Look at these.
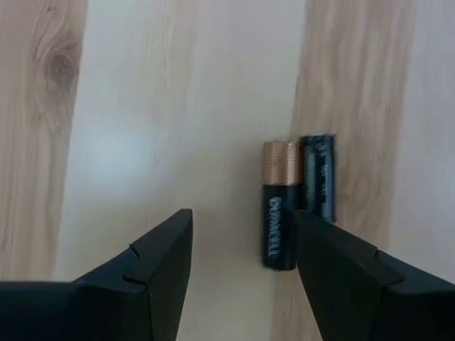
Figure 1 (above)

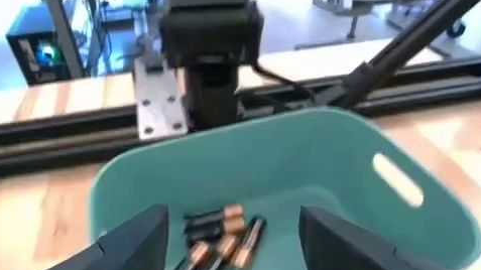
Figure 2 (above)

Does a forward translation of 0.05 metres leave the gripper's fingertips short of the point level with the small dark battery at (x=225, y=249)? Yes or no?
yes
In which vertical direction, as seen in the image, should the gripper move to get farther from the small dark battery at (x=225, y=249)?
up
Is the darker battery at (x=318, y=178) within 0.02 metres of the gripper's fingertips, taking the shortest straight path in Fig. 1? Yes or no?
no
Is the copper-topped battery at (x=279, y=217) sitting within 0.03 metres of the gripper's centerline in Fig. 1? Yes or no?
yes
